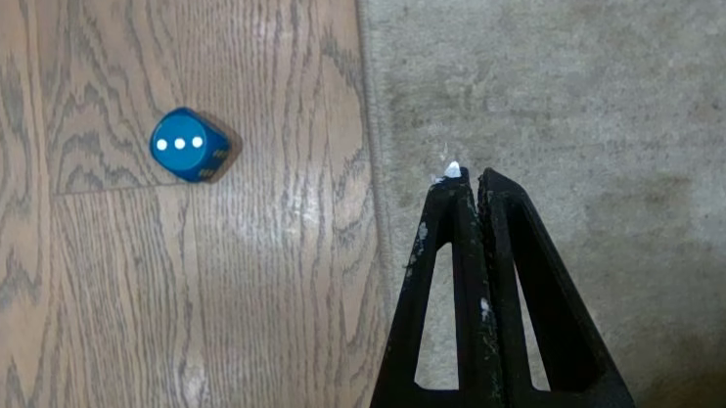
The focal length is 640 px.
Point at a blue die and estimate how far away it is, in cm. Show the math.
Location: (191, 148)
Edges: (157, 123), (218, 168)
Size in the image = √((218 - 157)² + (168 - 123)²) = 76 px
Real size ≈ 5.9 cm
Distance from the camera = focal length × real size / size in the image = 640 × 5.9 / 76 = 49.7 cm
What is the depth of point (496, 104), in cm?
56.0
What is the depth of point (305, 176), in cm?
56.7
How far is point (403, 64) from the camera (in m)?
0.561
